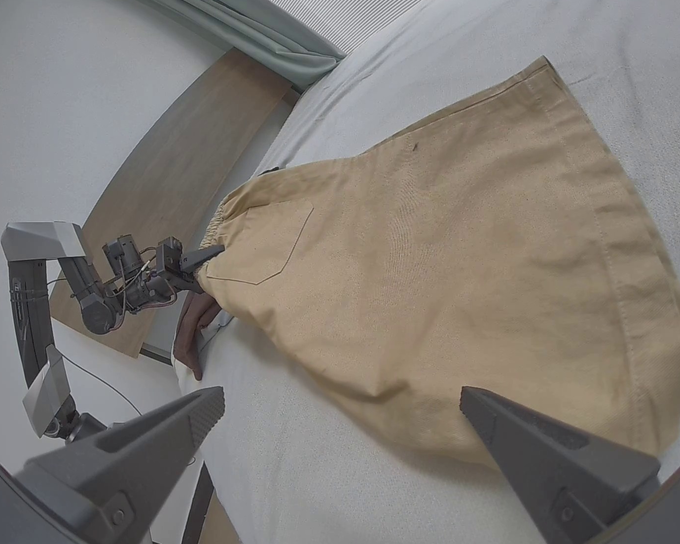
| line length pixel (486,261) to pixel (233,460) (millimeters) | 324 |
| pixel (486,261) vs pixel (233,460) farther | pixel (233,460) |
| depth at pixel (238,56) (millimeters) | 985 |
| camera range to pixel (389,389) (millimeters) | 133 |
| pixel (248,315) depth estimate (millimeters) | 253 |
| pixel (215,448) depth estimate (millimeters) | 287 |
